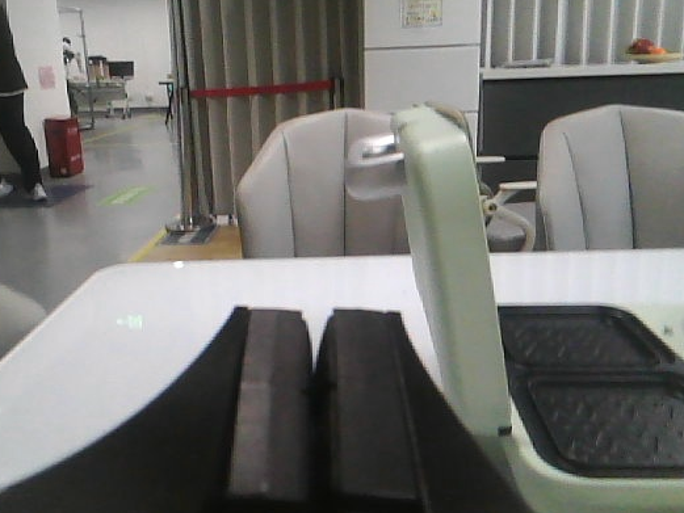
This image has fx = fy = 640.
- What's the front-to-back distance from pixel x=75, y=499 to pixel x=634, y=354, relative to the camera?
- The camera's distance to pixel x=634, y=354 is greater than its distance to pixel x=75, y=499 by 45.0 cm.
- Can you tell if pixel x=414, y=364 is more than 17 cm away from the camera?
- No.
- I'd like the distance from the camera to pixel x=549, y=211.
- Pixel x=549, y=211 sits 128.4 cm from the camera.
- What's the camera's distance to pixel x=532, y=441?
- Pixel x=532, y=441 has a depth from the camera of 40.6 cm.
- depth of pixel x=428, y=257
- Along the camera's viewing axis, pixel x=428, y=257 is 34.4 cm out.
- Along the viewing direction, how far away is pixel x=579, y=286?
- The picture puts pixel x=579, y=286 at a depth of 81.5 cm.
